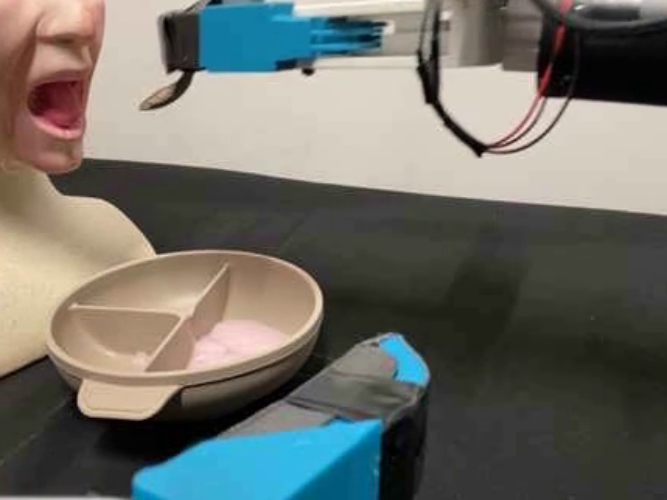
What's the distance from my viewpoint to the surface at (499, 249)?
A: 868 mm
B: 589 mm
B
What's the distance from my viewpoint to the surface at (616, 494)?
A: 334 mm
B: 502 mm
A
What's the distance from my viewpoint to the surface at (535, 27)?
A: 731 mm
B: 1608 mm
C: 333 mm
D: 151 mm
C
